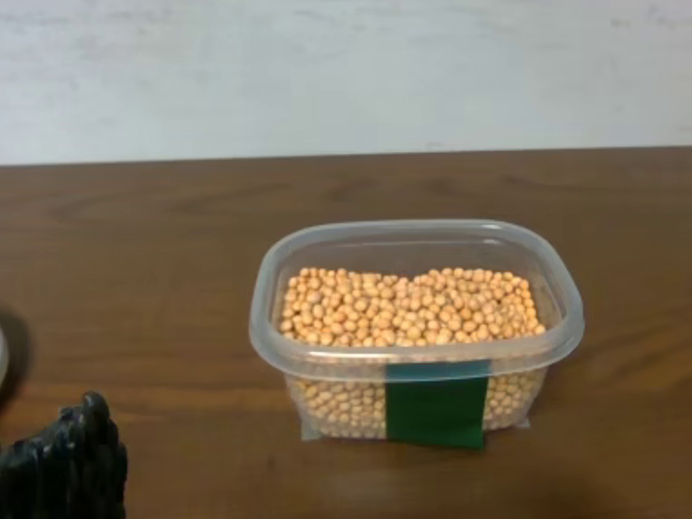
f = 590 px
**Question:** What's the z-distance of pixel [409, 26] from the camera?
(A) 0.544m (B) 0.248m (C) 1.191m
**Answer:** A

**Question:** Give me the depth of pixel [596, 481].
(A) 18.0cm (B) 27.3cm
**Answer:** B

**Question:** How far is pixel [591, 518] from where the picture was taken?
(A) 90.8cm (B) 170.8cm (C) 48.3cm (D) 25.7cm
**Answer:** D

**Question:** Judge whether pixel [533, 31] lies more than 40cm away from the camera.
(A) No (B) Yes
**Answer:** B

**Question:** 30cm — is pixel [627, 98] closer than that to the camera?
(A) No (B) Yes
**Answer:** A

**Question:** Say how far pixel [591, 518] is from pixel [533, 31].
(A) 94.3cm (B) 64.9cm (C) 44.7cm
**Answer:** C

